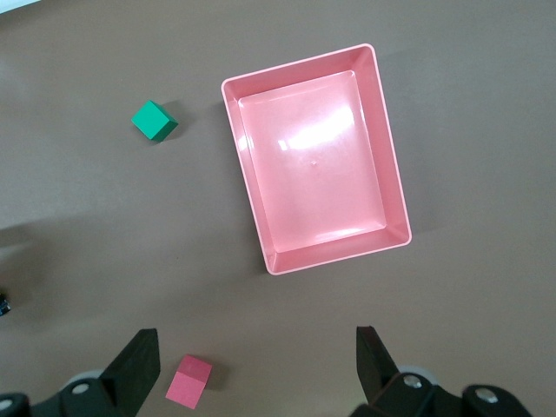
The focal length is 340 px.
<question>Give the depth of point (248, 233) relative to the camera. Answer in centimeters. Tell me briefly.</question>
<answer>Around 64.8 centimetres.</answer>
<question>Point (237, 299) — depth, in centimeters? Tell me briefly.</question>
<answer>I'd estimate 66.7 centimetres.</answer>
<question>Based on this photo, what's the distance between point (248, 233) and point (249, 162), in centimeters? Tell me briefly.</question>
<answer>The distance is about 13.8 centimetres.</answer>
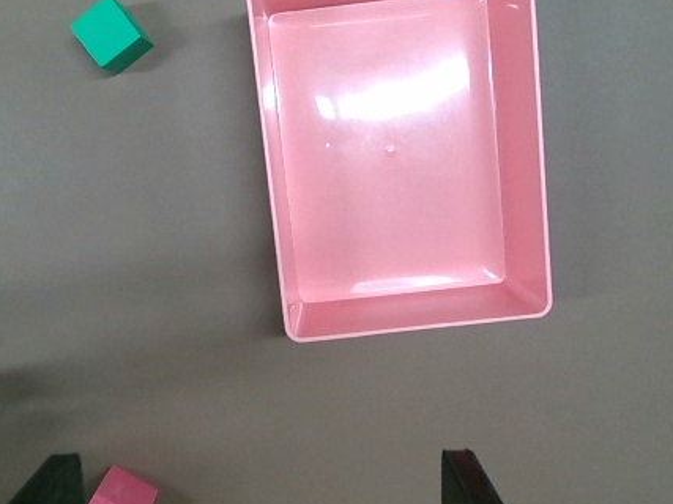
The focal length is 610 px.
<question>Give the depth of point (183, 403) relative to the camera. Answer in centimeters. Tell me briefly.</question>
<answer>Around 66.8 centimetres.</answer>
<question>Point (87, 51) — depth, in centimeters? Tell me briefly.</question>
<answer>I'd estimate 59.9 centimetres.</answer>
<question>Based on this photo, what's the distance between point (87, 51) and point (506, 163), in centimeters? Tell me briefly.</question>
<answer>The distance is about 43.6 centimetres.</answer>
